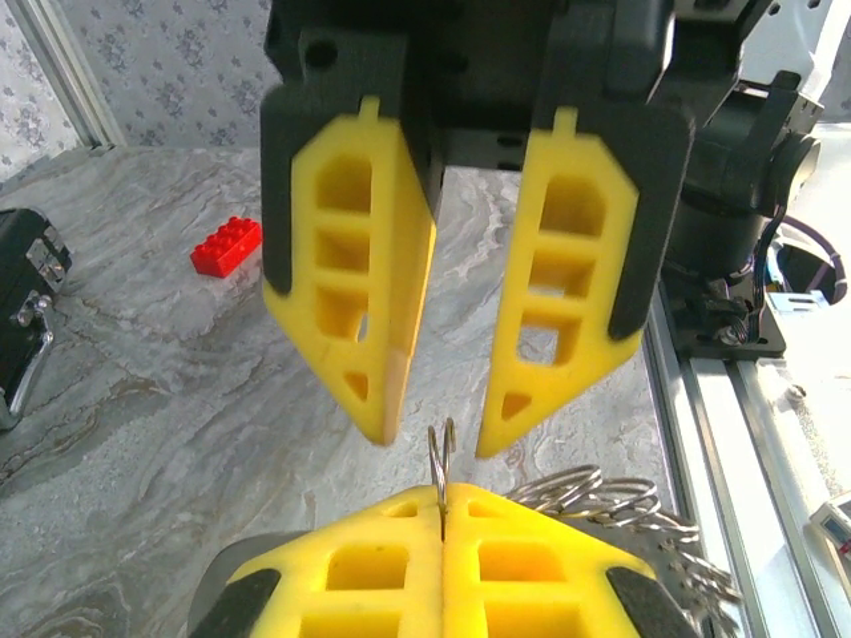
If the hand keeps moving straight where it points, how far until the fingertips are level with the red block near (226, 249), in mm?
Around 368 mm forward.
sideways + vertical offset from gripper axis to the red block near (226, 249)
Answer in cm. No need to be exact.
It's 19 cm to the left and 7 cm down in the gripper's frame.
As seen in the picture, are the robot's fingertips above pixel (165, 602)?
Yes.
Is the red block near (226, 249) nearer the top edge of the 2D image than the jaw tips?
Yes.
